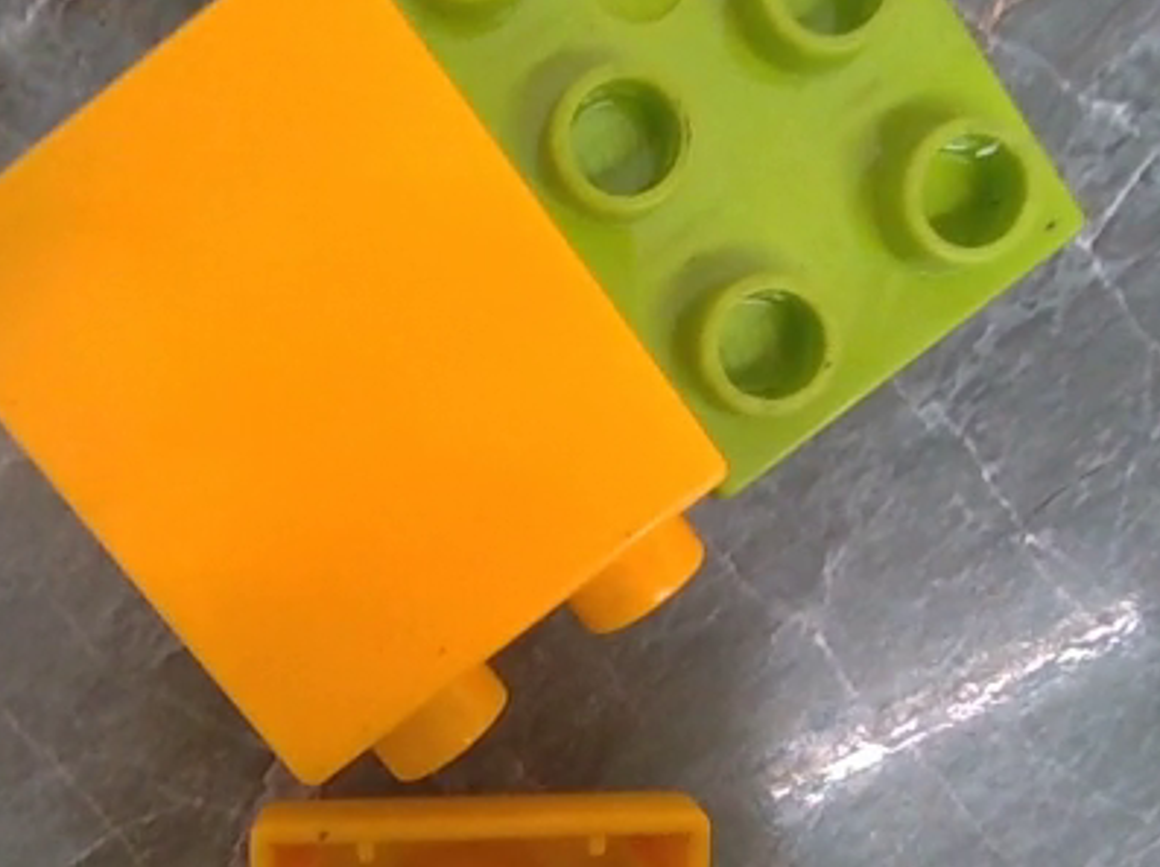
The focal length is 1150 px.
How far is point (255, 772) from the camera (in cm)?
10.1
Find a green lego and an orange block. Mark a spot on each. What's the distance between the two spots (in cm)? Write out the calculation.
Green lego: at (702, 42), depth ≈ 7.4 cm
Orange block: at (270, 305), depth ≈ 6.4 cm
Gap across the image ≈ 3.3 cm
Depth gap = 7.4 - 6.4 = 1.0 cm
Straight-line distance = √(gap across the image² + depth gap²) = √(3.3² + 1.0²) = 3.4 cm
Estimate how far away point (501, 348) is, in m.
0.065
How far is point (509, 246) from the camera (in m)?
0.064
